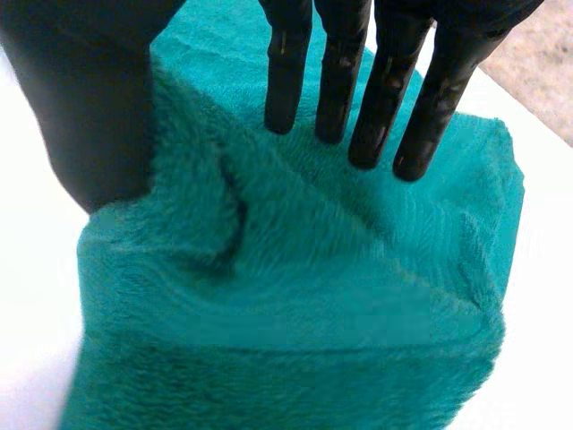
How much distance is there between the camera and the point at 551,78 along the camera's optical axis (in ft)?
1.565

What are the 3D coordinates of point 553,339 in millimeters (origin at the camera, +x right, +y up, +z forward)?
(225, -106, 291)

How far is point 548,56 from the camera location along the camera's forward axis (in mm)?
472

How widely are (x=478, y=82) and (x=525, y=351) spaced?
1.236 feet

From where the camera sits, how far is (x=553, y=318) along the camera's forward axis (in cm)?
30.3

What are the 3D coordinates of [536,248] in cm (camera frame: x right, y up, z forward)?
(25.1, -3.6, 34.6)

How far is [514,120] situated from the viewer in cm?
47.4

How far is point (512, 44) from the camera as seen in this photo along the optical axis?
494mm

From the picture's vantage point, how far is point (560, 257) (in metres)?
0.348

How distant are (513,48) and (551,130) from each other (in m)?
0.127

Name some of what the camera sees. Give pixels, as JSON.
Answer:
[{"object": "towel", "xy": [313, 270]}]

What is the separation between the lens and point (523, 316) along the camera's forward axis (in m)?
0.297

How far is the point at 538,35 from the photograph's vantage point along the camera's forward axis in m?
0.472

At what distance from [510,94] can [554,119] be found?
0.221ft
